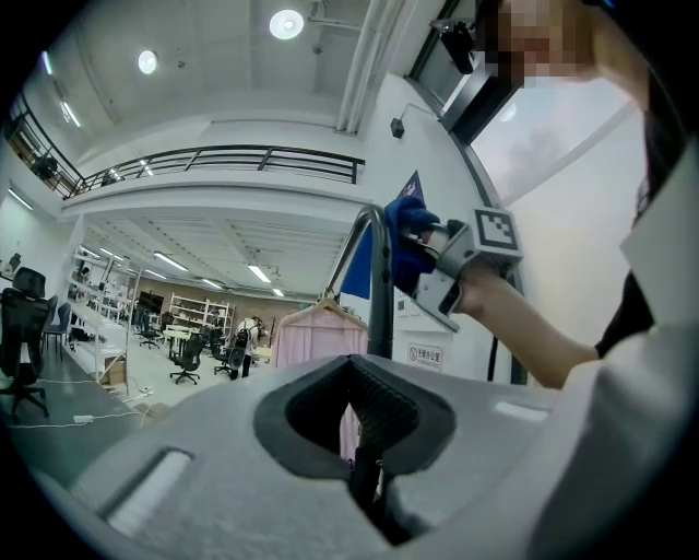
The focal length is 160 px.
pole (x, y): x=378, y=283
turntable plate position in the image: Not in frame
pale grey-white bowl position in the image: Pale grey-white bowl not found
